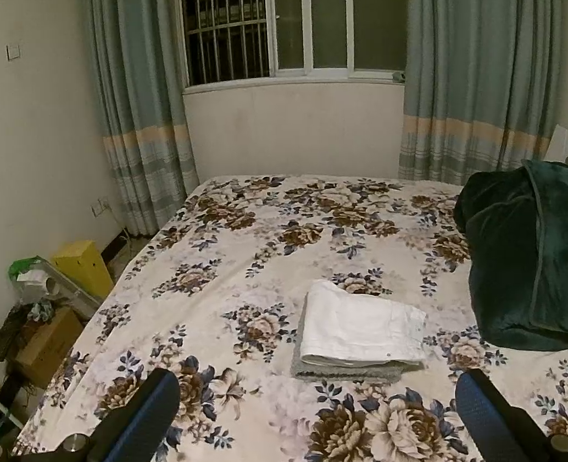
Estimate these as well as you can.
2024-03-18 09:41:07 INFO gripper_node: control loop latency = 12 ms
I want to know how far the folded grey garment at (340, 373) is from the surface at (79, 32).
222.7 centimeters
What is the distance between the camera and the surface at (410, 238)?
114.8 centimeters
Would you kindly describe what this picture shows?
Folded white and grey cloths lie on a flower-patterned bed cover, with a dark plush item to the right, curtains and a window behind, and some boxes and clutter on the left.
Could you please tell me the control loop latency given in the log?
12 ms
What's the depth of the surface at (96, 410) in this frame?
65.9 centimeters
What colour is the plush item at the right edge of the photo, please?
Dark green
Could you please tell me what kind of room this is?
It looks like a bedroom with a large bed in front of a window.
